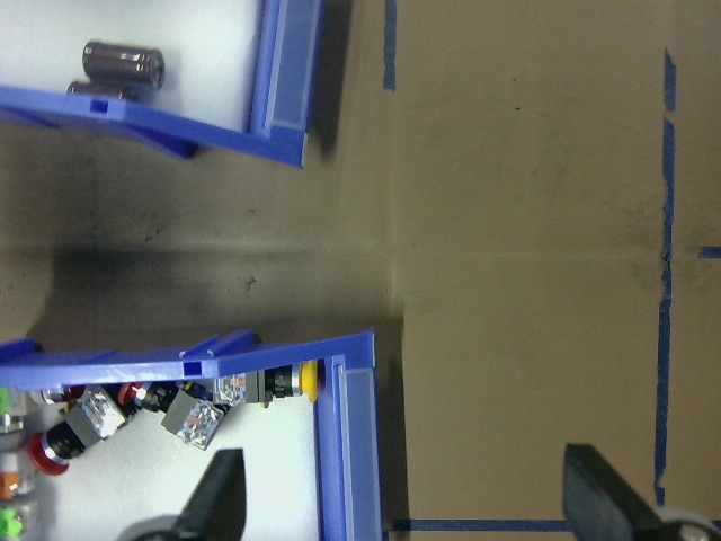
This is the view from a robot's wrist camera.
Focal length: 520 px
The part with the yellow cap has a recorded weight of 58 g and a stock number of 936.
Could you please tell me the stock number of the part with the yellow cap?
936
What is the depth value of the spot @ (x=169, y=124)? (in centimeters)
31.9 centimetres
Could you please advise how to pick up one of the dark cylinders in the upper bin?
Grip it gently around its curved side, taking care not to let it roll away.
Find the depth of the spot at pixel (x=659, y=54). (in centimeters)
44.0 centimetres
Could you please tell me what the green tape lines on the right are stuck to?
The tape lines on the right are actually blue, and they are stuck to brown cardboard.
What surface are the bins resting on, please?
Brown cardboard
In this image, is the spot at pixel (x=69, y=121) over 80 centimetres away from the camera? Reply YES or NO.
NO
How far does the spot at pixel (x=69, y=121) sit from the spot @ (x=169, y=124)? (in centimeters)
8.4 centimetres
